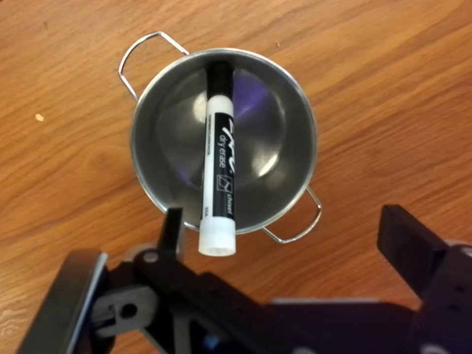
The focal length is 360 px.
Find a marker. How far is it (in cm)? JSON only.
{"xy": [218, 162], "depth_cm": 20.2}
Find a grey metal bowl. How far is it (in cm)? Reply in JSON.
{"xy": [297, 142], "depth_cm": 21.6}
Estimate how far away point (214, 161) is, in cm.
20.3
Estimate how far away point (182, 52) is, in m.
0.238
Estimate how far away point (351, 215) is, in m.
0.266
